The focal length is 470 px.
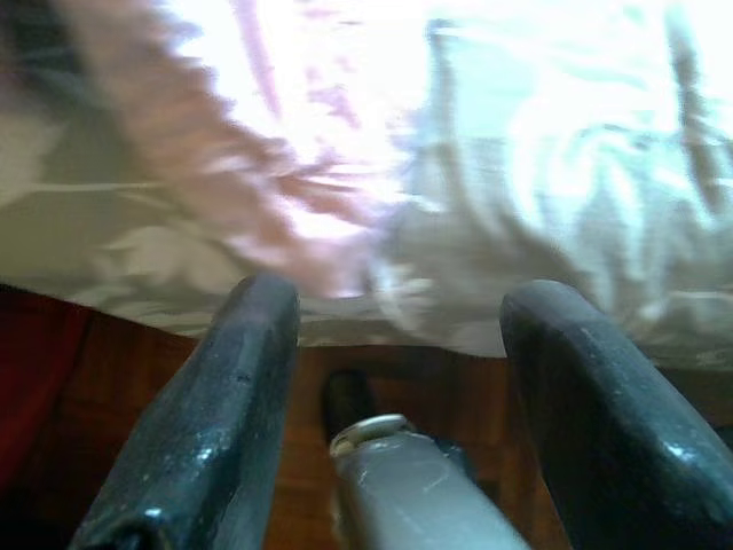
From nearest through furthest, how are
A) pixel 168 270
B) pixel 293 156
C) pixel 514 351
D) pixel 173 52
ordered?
1. pixel 514 351
2. pixel 173 52
3. pixel 293 156
4. pixel 168 270

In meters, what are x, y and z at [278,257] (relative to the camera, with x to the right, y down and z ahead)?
(-0.044, -0.008, 0.231)

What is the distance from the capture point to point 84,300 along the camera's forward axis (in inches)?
12.07

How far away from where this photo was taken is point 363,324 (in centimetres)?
30.4

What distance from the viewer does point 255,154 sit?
21.8 centimetres

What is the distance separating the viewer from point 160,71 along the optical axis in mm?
193

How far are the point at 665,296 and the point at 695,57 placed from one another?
13.5 cm

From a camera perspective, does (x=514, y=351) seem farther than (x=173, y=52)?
No

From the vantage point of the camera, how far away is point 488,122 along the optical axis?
0.796 feet

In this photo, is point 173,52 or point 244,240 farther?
point 244,240

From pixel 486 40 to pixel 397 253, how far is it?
0.406 feet

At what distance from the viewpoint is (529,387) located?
0.294ft

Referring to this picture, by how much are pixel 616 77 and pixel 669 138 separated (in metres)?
0.04

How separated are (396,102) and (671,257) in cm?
17.8

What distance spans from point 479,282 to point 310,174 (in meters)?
0.12

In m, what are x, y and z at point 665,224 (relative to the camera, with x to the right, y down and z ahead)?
(0.167, -0.027, 0.253)

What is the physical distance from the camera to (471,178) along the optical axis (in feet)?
0.80

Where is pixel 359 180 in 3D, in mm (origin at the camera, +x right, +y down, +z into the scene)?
(-4, -46, 231)

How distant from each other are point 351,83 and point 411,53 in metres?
0.04

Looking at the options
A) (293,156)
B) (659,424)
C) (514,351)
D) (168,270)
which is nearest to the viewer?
(659,424)

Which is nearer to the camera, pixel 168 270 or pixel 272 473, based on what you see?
pixel 272 473

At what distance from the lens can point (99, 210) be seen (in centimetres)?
25.2

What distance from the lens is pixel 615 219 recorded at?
0.825 ft
